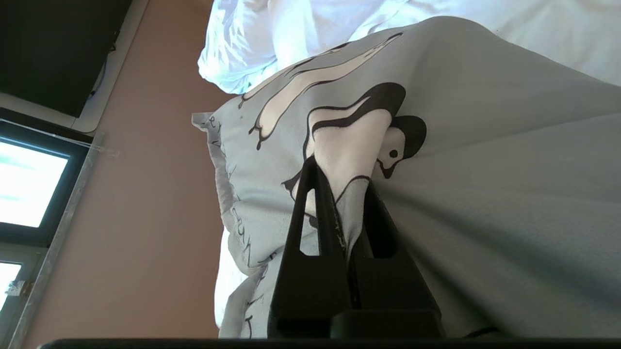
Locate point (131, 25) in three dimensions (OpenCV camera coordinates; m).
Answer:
(-1.191, -1.001, 2.053)

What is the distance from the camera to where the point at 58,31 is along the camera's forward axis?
1647 mm

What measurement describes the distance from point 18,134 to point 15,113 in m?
0.104

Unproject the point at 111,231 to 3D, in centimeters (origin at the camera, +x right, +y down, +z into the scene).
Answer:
(-104.6, 28.8, 162.4)

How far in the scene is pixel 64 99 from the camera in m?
1.582

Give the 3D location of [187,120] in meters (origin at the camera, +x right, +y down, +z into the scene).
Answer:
(-0.825, -0.369, 2.075)

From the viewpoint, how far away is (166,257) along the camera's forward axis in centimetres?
174.1

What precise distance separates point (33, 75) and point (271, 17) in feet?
4.532

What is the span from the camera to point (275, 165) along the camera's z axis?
177 millimetres

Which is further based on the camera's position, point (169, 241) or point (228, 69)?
point (169, 241)

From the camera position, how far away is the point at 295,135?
165 mm

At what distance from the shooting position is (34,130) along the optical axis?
1.554m

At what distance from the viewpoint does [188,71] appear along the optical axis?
2218 mm

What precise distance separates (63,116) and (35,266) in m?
0.760

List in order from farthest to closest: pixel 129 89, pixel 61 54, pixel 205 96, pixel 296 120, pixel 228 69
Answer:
1. pixel 205 96
2. pixel 129 89
3. pixel 61 54
4. pixel 228 69
5. pixel 296 120

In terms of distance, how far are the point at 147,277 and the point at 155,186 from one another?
1.657 ft

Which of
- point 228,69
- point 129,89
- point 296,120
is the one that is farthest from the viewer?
point 129,89

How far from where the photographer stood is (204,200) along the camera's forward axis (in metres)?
1.979

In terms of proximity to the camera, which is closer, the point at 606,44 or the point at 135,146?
the point at 606,44

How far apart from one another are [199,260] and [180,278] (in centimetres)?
14.5

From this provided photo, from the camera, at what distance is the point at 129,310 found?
1571 mm

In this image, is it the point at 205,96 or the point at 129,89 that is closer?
the point at 129,89

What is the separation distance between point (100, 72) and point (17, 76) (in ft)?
1.304
